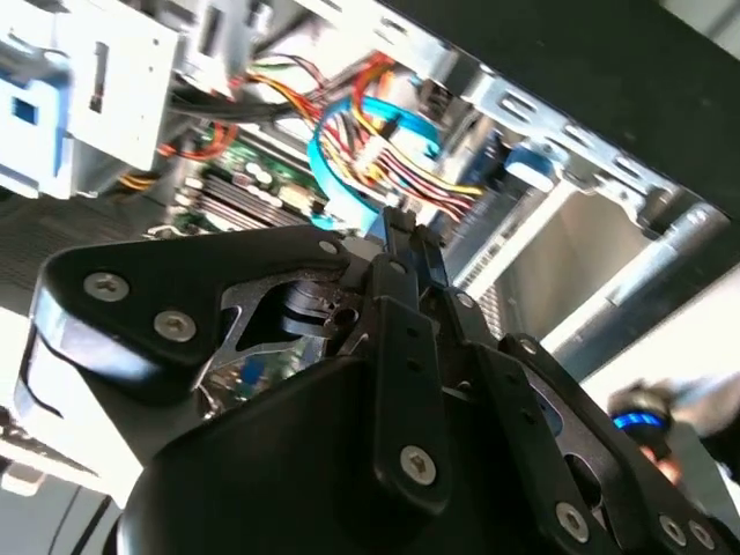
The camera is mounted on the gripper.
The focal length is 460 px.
Q1. depth of the surface at x=504, y=156
Report lengths in cm. Roughly is fine.
A1. Approximately 18 cm

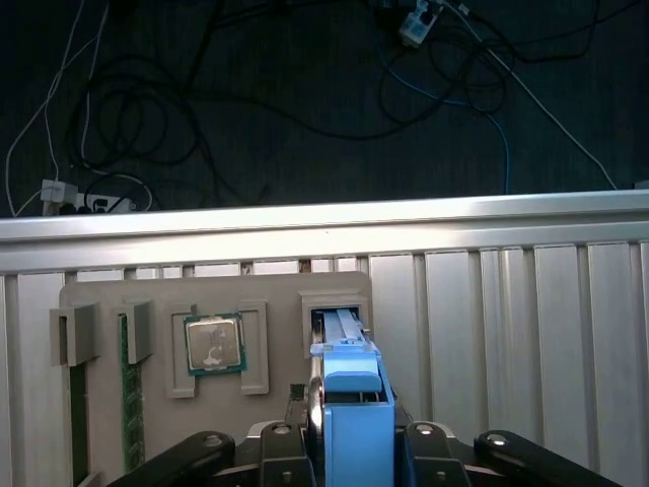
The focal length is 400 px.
Q2. depth of the surface at x=288, y=449
Report lengths in cm. Roughly is fine.
A2. Approximately 10 cm

